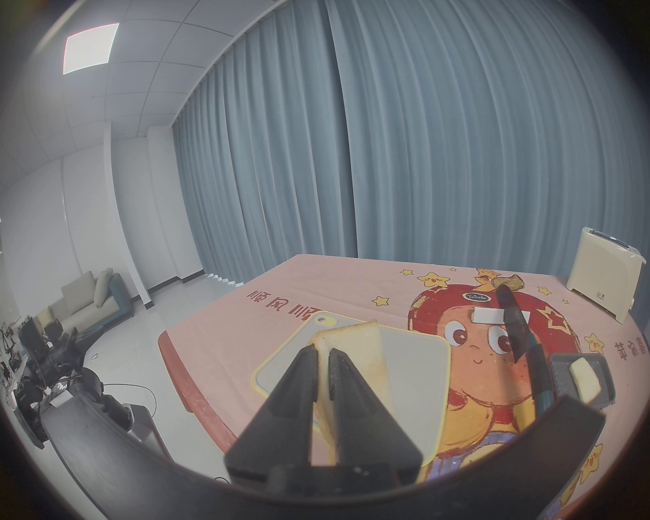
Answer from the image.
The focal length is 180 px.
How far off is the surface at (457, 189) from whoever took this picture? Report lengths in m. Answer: 0.72m
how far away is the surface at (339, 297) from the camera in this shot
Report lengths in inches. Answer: 16in
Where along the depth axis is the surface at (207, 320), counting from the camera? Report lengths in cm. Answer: 37cm
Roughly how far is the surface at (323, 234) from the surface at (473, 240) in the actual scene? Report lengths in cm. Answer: 92cm
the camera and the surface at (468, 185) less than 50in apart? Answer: yes
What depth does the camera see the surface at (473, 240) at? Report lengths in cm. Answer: 76cm
